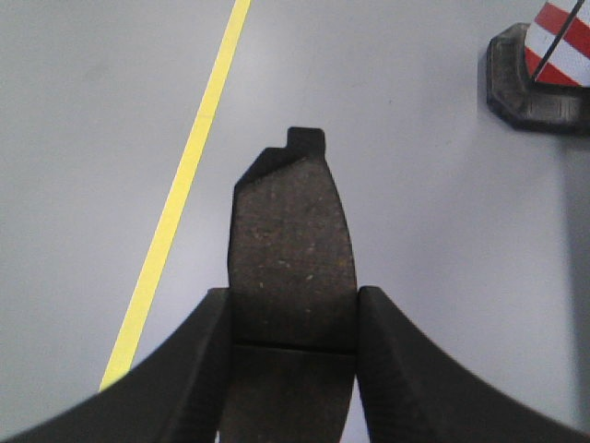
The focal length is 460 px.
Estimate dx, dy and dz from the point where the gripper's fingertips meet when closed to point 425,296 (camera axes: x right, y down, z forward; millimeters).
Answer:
(306, 186, 958)

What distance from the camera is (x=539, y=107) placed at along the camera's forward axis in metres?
1.244

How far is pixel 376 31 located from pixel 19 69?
1.181 m

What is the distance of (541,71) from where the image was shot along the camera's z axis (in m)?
1.214

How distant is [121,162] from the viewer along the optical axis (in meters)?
1.309

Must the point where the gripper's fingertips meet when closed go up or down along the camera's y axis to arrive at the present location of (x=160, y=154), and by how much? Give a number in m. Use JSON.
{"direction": "up", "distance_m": 0.176}

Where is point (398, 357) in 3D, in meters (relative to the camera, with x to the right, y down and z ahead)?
(0.019, 0.028, 0.084)

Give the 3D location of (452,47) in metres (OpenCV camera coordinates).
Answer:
(0.494, -0.498, 1.447)

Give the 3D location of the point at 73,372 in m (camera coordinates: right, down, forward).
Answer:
(-0.506, 0.381, 1.042)

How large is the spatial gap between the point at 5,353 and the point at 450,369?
1.255 m

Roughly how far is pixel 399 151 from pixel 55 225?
0.956 metres

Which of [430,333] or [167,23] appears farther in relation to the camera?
[167,23]

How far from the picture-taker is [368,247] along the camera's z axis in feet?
3.763

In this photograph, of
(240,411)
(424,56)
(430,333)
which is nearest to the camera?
(240,411)

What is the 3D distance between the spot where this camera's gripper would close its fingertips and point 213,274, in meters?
1.045

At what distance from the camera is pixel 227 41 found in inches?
61.10

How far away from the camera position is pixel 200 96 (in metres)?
1.412

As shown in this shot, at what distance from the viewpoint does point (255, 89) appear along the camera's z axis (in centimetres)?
142.3

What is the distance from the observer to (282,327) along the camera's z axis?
112 millimetres

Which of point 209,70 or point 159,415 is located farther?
point 209,70

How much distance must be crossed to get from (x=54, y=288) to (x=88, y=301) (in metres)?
0.098

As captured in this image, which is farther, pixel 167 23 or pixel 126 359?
pixel 167 23

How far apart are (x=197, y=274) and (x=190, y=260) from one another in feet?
0.144

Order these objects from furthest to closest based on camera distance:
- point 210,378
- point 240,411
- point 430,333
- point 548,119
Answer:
point 548,119, point 430,333, point 240,411, point 210,378

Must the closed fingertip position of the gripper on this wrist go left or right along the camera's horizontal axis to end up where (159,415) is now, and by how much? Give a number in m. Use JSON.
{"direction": "left", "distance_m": 0.020}

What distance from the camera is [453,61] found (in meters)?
1.419

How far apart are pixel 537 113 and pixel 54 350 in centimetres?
135.8
